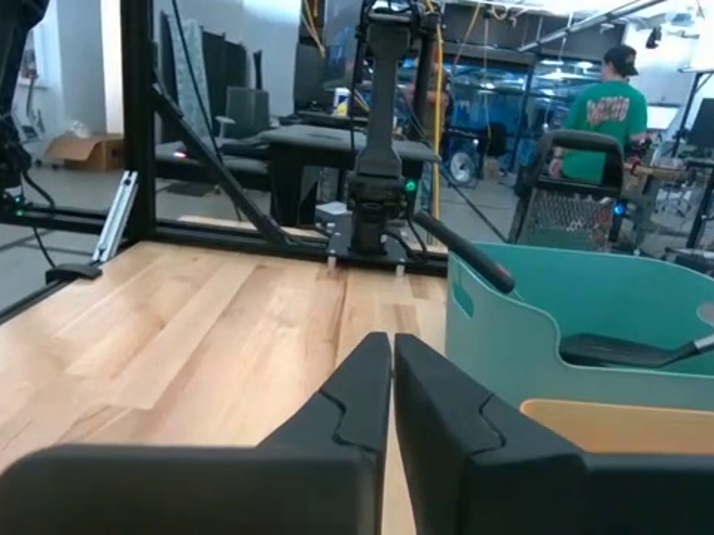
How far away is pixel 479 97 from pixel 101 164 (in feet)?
14.872

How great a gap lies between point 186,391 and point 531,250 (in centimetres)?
37.1

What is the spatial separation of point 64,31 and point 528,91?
5.270 metres

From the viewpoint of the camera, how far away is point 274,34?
5.435 metres

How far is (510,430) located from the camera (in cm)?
6.3

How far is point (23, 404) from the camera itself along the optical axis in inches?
14.36

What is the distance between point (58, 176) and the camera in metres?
5.078

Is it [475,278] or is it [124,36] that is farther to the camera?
[124,36]

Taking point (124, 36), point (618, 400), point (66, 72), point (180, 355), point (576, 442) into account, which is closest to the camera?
point (576, 442)

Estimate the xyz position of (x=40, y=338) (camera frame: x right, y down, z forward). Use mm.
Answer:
(-305, 68, 458)

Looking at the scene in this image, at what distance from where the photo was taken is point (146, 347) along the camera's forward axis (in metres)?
0.466

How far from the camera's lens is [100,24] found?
5.406m

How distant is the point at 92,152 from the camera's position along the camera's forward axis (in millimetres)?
5620

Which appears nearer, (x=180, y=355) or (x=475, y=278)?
(x=475, y=278)

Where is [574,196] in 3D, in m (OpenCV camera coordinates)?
(0.273, -0.088, 0.606)

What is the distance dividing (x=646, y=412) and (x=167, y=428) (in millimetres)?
346

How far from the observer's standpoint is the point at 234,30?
5.507 metres

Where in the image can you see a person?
(609, 112)
